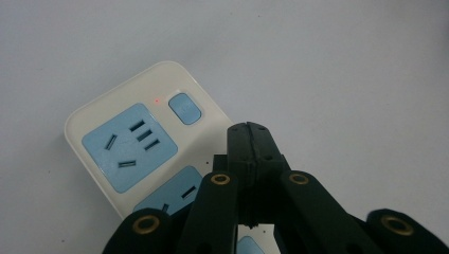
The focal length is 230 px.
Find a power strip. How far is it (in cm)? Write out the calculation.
Location: (145, 134)
Edge pixels: (96, 181), (212, 101)
Apparent size = √((212 - 96)² + (181 - 101)²) = 141 px
Physical size ≈ 6.9 cm
Distance = focal length · physical size / apparent size = 230 · 6.9 / 141 = 11.3 cm
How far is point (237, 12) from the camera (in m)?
0.189
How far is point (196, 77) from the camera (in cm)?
16.3
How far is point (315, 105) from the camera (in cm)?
17.0
